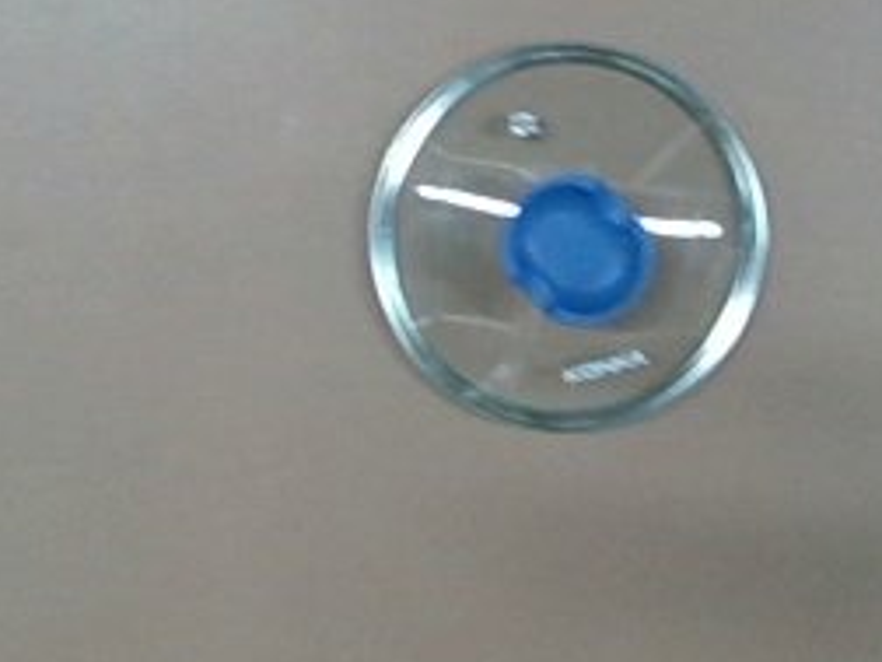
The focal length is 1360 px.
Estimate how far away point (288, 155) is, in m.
0.605
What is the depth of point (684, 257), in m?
0.609
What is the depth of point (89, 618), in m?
0.627
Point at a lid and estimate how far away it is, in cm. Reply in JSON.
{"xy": [572, 232], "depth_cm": 55.3}
